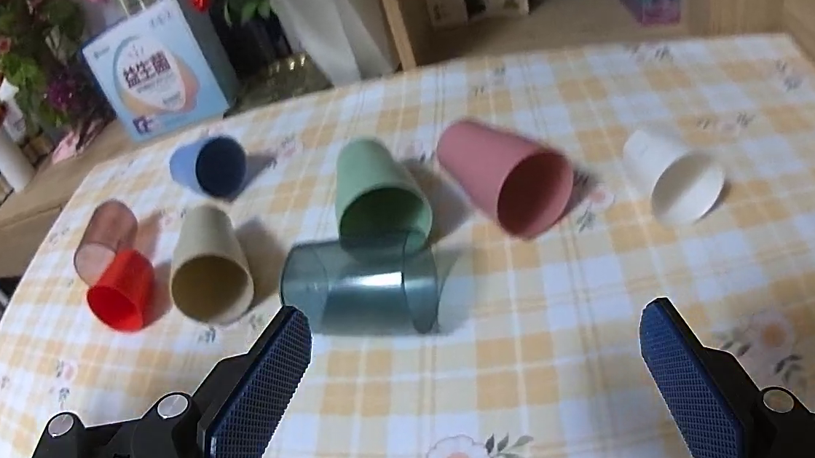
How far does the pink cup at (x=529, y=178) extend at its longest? Around 0.114 meters, longest side.
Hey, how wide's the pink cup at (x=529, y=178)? roughly 0.059 meters
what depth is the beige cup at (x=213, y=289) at I'd say 0.337 meters.
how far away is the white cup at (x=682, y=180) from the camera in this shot Estimated at 0.319 meters.
